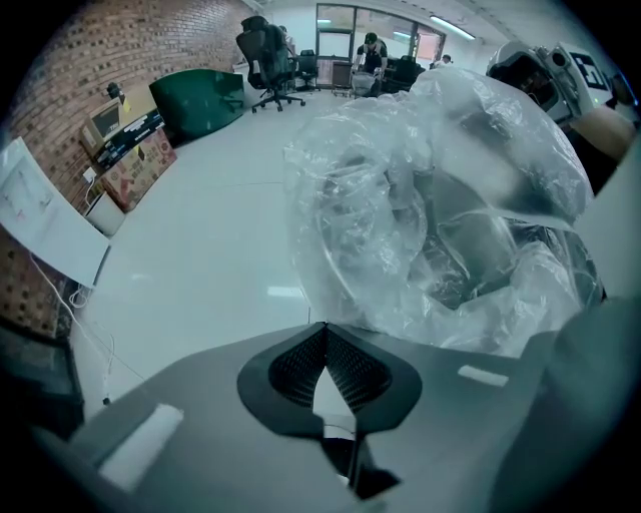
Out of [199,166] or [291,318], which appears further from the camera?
[199,166]

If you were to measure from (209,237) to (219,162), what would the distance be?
59.2 centimetres

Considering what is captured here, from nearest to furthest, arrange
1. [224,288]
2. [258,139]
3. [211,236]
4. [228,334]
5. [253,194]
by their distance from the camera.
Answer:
[228,334] < [224,288] < [211,236] < [253,194] < [258,139]

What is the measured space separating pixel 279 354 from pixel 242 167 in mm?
880

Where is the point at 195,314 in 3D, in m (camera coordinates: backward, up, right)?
(-0.334, -0.175, -0.358)

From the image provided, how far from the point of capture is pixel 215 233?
468 millimetres

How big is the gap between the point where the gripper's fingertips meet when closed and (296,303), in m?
0.281

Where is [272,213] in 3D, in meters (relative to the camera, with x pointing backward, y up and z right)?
(-0.515, 0.137, -0.178)

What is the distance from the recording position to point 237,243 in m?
0.450

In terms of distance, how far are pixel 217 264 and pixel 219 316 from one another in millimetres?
161

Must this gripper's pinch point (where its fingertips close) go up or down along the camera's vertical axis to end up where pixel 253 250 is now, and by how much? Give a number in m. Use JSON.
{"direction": "up", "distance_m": 0.057}

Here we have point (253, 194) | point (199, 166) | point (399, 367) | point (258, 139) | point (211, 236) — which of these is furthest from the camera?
point (258, 139)

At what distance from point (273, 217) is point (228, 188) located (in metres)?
0.315

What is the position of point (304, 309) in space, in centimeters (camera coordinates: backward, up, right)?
(-36.5, -14.3, -4.5)

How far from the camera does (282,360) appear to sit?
0.221 feet

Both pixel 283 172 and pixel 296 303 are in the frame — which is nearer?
pixel 296 303

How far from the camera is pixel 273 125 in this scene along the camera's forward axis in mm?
1034

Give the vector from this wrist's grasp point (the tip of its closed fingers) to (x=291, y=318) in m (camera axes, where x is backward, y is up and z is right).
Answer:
(-0.242, -0.110, -0.084)

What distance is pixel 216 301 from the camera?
358 mm

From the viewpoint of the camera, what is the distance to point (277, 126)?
1015 millimetres

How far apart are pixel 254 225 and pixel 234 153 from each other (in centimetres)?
68.0

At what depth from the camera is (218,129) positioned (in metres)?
1.104

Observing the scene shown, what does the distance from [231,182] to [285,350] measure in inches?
30.61

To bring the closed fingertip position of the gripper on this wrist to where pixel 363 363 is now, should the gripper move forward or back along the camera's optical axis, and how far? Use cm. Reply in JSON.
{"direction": "back", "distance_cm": 4.0}

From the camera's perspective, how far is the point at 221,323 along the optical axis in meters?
0.332

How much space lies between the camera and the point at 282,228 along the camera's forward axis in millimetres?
484

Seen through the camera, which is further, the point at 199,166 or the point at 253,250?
the point at 199,166
